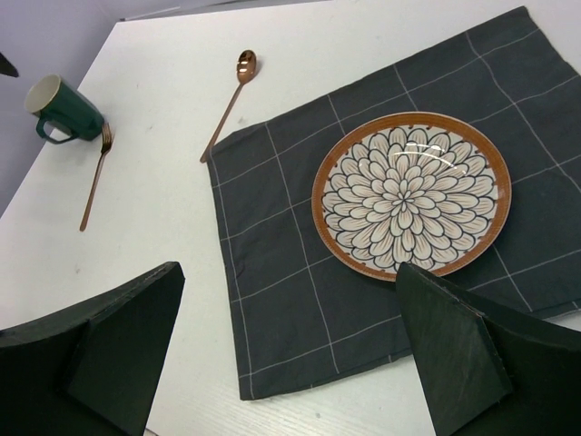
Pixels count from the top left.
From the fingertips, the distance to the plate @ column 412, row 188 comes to 30.4 cm.
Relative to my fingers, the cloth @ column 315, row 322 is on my right.
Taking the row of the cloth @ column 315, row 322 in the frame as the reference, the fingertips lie above it.
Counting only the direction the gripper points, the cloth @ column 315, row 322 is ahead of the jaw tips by 8.7 cm.
